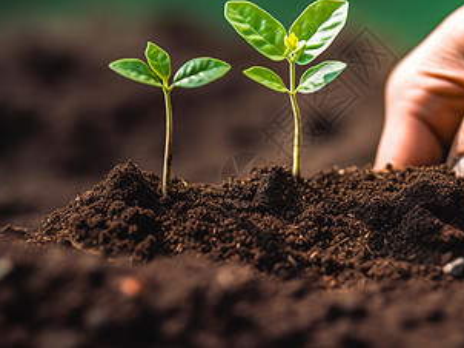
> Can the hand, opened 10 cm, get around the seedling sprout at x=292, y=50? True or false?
true
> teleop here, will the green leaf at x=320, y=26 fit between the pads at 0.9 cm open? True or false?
false
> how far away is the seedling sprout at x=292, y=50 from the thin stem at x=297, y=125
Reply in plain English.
It's about 3.5 cm.
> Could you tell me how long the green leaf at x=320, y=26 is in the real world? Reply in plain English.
Approximately 3.4 cm.
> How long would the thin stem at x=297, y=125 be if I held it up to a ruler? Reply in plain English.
Roughly 5.6 cm at its longest.
